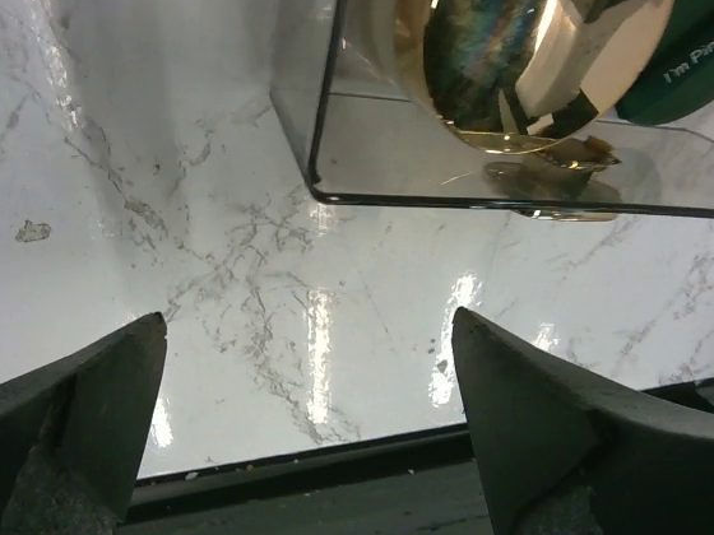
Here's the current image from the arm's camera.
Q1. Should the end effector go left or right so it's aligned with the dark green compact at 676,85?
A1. right

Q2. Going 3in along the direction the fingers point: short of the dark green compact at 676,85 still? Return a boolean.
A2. False

